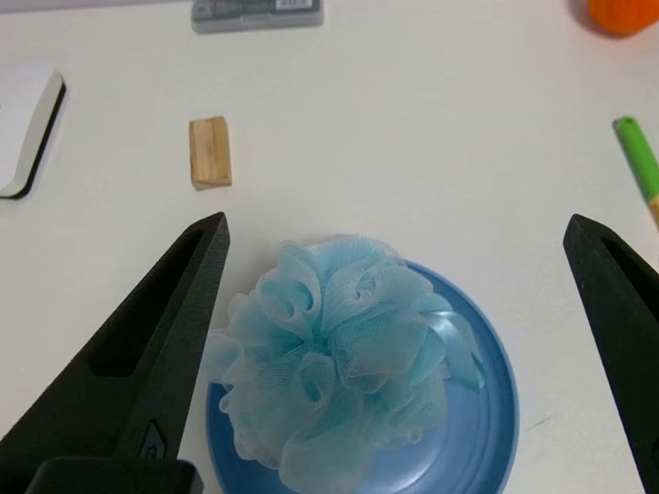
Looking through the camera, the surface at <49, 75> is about forty-four centimetres away.
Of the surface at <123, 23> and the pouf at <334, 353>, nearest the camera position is the pouf at <334, 353>.
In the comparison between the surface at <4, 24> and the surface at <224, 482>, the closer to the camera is the surface at <224, 482>.
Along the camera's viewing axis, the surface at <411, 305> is twenty-six centimetres out.
